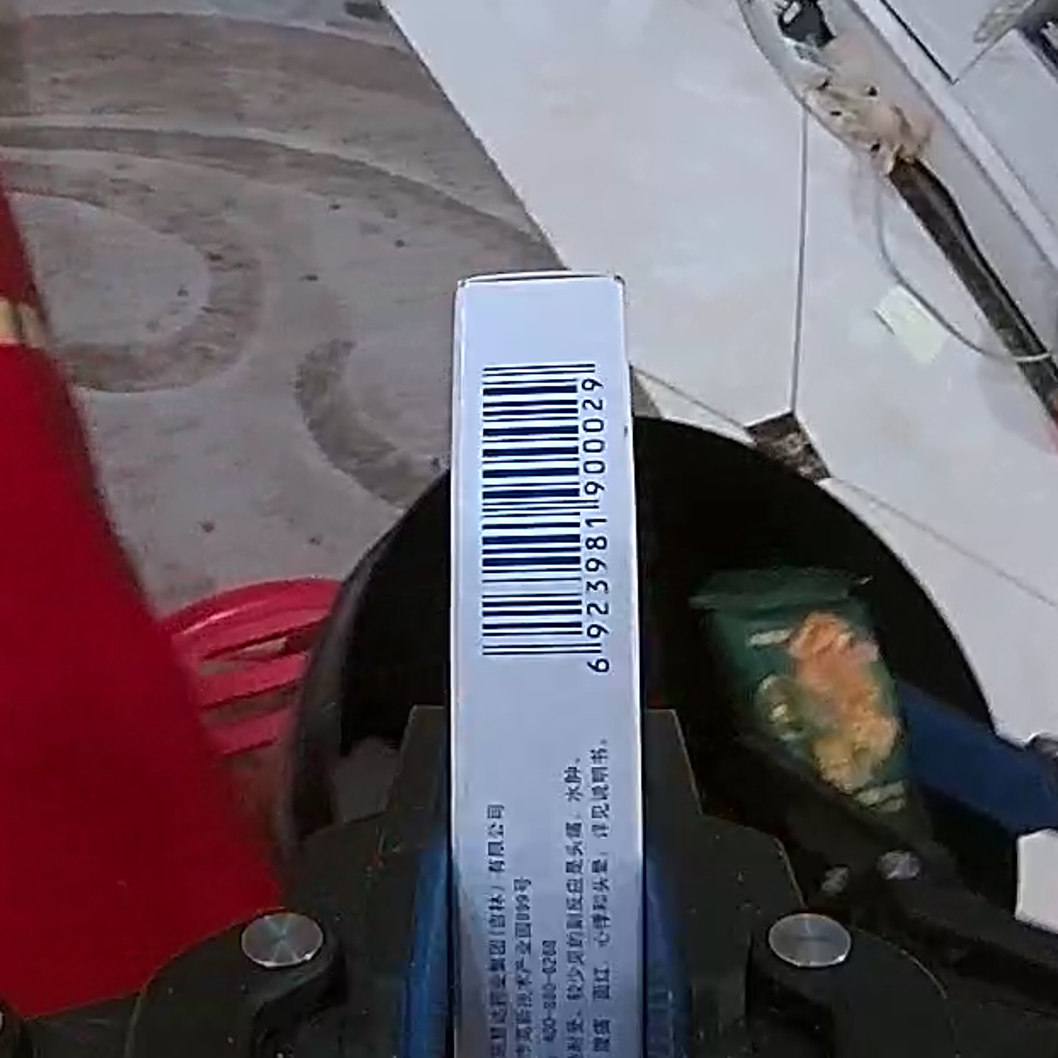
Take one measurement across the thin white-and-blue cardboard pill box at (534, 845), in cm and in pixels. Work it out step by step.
True size ~ 1.8 cm
Endpoints: (449, 847), (643, 843)
Size in the image = sqrt((643 - 449)**2 + (847 - 843)**2) = 194 px
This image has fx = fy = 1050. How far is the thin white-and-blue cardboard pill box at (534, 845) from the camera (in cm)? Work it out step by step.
Depth = focal length * true size / size in the image = 1050 * 1.8 / 194 = 9.7 cm
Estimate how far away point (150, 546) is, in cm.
68.4
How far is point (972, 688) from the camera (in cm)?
28.8
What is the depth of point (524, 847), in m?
0.096
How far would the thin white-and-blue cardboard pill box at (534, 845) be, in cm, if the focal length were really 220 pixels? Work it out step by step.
Depth = focal length * true size / size in the image = 220 * 1.8 / 194 = 2.0 cm
